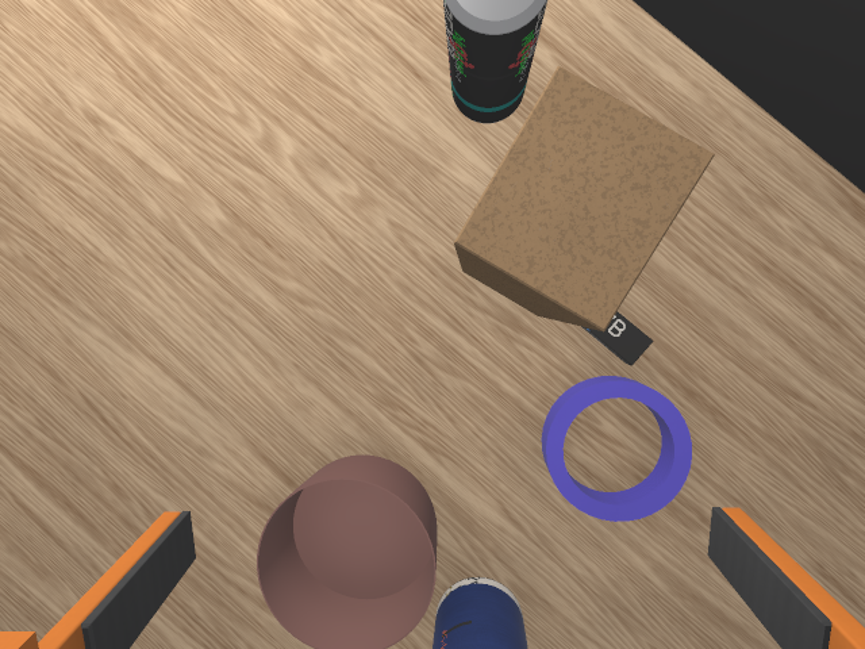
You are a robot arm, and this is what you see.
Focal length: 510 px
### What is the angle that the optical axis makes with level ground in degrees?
~85 degrees

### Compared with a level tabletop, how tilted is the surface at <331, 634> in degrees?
~87 degrees

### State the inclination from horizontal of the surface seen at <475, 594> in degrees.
~90 degrees

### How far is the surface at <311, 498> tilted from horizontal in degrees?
~0 degrees

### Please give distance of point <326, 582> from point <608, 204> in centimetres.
~35.5 cm

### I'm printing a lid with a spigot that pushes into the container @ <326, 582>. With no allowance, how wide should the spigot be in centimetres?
~11.8 cm

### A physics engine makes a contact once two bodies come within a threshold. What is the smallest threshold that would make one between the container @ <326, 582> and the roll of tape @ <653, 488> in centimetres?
~9.0 cm

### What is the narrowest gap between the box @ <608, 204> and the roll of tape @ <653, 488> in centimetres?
~5.8 cm

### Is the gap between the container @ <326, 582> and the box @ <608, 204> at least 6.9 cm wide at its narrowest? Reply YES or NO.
YES

